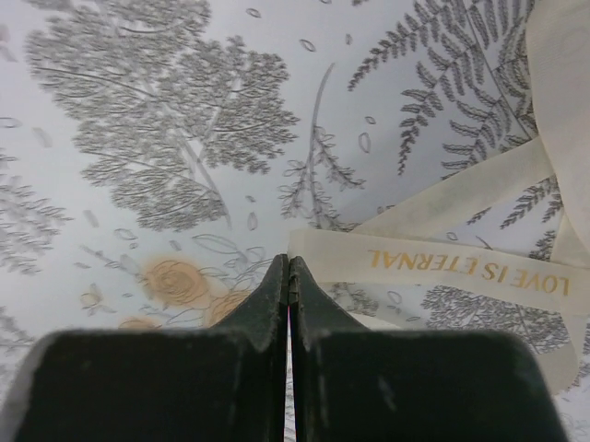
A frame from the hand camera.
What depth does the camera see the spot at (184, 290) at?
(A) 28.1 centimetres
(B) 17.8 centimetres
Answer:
B
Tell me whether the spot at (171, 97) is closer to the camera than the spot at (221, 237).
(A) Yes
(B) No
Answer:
A
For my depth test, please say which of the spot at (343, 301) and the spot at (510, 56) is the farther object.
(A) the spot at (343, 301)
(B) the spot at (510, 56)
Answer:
A
